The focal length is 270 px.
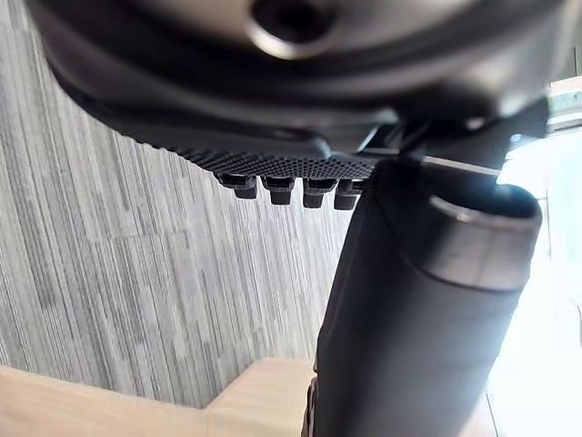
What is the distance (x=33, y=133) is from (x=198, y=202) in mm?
465

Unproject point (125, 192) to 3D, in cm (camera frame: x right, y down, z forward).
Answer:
(-48.9, -10.8, 74.6)

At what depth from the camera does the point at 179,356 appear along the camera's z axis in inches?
33.56

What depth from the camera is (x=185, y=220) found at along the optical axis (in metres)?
0.919

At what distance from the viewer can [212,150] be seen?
6.0 cm

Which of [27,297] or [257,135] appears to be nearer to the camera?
[257,135]

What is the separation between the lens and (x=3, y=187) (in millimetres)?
523

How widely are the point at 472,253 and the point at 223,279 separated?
108.3cm

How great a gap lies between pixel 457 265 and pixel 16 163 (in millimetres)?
806

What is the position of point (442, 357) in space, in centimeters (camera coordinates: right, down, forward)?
(2.5, 2.2, 4.8)

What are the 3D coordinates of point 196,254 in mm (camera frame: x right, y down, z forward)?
(-372, 78, 948)

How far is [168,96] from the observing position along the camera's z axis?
4.5 cm

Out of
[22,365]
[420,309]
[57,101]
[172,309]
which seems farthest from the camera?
[172,309]

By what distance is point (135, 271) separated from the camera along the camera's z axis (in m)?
0.751

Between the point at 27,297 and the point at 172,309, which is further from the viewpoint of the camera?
the point at 172,309

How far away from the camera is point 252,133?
5.0 cm

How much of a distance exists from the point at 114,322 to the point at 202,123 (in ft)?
2.725

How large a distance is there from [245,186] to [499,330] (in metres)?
0.110

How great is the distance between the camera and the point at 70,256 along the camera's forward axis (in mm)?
621

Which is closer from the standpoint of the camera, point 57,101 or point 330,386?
point 330,386

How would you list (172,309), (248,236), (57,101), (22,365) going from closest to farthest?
(22,365)
(57,101)
(172,309)
(248,236)

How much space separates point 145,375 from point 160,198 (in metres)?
0.507

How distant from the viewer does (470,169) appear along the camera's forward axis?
0.161ft
